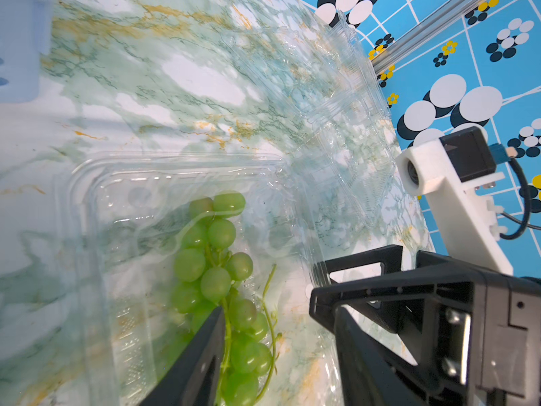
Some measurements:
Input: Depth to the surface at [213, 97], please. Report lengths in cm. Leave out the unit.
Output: 23
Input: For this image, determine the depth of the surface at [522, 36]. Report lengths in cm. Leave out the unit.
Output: 48
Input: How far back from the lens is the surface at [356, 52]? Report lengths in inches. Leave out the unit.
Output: 23
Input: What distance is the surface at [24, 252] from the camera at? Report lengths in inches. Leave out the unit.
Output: 5
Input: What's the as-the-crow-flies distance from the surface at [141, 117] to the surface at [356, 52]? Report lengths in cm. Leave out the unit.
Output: 61
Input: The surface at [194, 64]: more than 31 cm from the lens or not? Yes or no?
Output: No
